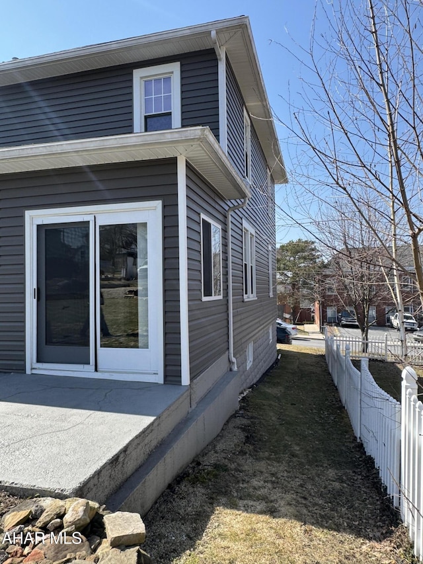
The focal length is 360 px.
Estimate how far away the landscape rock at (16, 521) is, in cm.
196.9
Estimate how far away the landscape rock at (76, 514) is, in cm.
192.7
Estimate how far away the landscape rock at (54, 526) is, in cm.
191.9
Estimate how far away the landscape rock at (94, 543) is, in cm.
188.6
